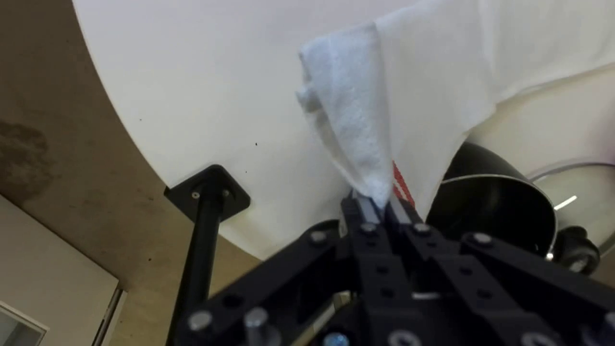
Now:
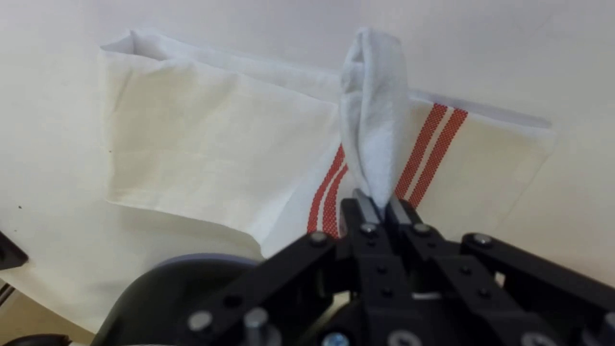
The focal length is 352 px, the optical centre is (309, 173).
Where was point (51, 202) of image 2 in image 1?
[284, 130]
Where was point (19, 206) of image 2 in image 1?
[255, 143]
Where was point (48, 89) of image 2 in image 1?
[308, 14]
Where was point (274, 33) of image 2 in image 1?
out of view
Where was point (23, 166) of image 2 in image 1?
[269, 98]
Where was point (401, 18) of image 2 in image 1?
out of view
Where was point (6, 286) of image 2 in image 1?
[220, 242]
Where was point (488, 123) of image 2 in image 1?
out of view
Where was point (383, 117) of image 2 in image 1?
moved
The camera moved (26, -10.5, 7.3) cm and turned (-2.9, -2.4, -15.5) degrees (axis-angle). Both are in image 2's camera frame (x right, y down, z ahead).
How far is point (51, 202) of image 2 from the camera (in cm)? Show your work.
In image 1: (284, 130)
Lens distortion: small
With the camera's turn undone = (284, 130) rotated by (2.9, 2.4, 15.5) degrees = (313, 109)
Disparity in x = 313 − 51 = 262 px
Pixels from centre = 313 − 309 = 4 px
Depth = (focal length × move right − pixels from centre × move ahead) / disparity = (352 × 26 − 4 × 7.3) / 262 = (9152 − 29.2) / 262 = 9122.8 / 262 = 34.8 cm
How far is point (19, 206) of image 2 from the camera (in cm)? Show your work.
In image 1: (255, 143)
Lens distortion: small
With the camera's turn undone = (255, 143) rotated by (2.9, 2.4, 15.5) degrees = (282, 114)
Disparity in x = 282 − 19 = 263 px
Pixels from centre = 282 − 309 = -27 px
Depth = (focal length × move right − pixels from centre × move ahead) / disparity = (352 × 26 − (-27) × 7.3) / 263 = (9152 − (-197.1)) / 263 = 9349.1 / 263 = 35.5 cm
